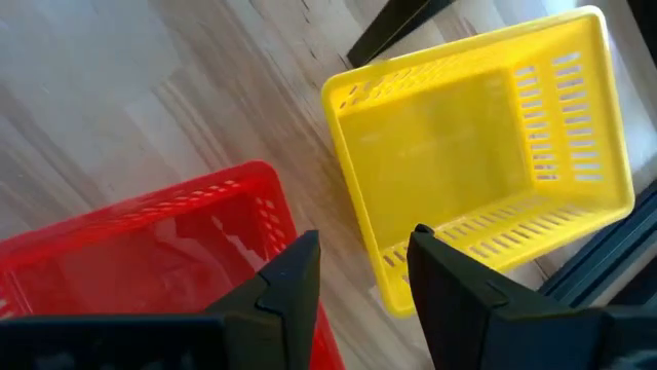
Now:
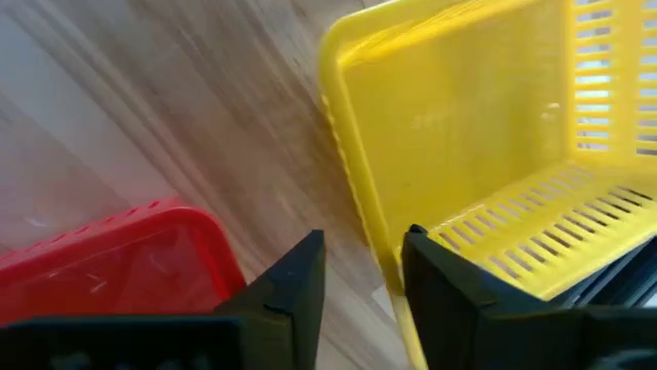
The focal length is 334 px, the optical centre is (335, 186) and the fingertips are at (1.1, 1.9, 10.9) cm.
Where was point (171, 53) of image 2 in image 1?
[232, 109]
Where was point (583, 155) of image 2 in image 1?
[541, 184]
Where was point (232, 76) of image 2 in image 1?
[267, 122]
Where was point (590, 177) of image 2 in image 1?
[548, 198]
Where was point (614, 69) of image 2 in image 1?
[548, 116]
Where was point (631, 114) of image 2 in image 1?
[567, 149]
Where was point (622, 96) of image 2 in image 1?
[557, 136]
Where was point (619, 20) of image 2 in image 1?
[543, 82]
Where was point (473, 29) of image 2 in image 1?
[437, 92]
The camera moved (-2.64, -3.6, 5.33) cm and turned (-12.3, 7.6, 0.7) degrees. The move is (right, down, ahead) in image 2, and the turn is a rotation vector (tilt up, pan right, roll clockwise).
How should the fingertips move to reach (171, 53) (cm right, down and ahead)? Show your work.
In image 1: (232, 109)
Lens distortion: small
Without the rotation = (232, 109) rotated by (12.3, -7.6, -0.7) degrees = (169, 23)
Shift in y = 23 - 53 = -30 px
Pixels from centre = 23 - 186 = -163 px
Depth = (focal length * move down - pixels from centre * move ahead) / shift = (334 * (-3.6) - (-163) * 5.33) / (-30) = (-1202.4 - (-868.79)) / (-30) = -333.61 / (-30) = 11.1 cm
Right of the camera = (x - centre x) * depth / focal length = (171 - 335) * 11.1 / 334 = -5.5 cm
Down from the camera = (y - centre y) * depth / focal length = (53 - 186) * 11.1 / 334 = -4.4 cm
Offset = (right, down, depth) - fingertips = (-5.5, -4.4, 11.1) - (1.1, 1.9, 10.9) = (-6.6, -6.3, 0.2) cm
Between the fingers? no
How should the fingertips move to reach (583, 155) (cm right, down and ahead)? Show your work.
In image 1: (541, 184)
Lens distortion: small
Without the rotation = (541, 184) rotated by (12.3, -7.6, -0.7) degrees = (488, 111)
Shift in x = 488 - 583 = -95 px
Pixels from centre = 488 - 335 = 153 px
Depth = (focal length * move right - pixels from centre * move ahead) / shift = (334 * (-2.64) - 153 * 5.33) / (-95) = (-881.76 - 815.49) / (-95) = -1697.25 / (-95) = 17.9 cm
Right of the camera: about 13.5 cm
Down from the camera: about -1.7 cm
Offset = (right, down, depth) - fingertips = (13.5, -1.7, 17.9) - (1.1, 1.9, 10.9) = (12.4, -3.6, 7.0) cm
Between the fingers? no
